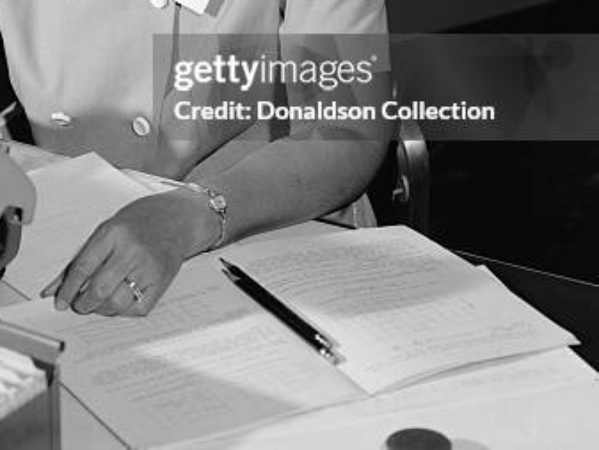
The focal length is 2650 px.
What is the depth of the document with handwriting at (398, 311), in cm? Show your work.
Edges: (225, 256), (573, 343)
True size ~ 27.0 cm
Size in the image = sqrt((573 - 225)**2 + (343 - 256)**2) = 359 px
Depth = focal length * true size / size in the image = 2650 * 27.0 / 359 = 199.3 cm
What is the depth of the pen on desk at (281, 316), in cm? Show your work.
Edges: (221, 263), (340, 358)
True size ~ 11.3 cm
Size in the image = sqrt((340 - 221)**2 + (358 - 263)**2) = 152 px
Depth = focal length * true size / size in the image = 2650 * 11.3 / 152 = 197.0 cm
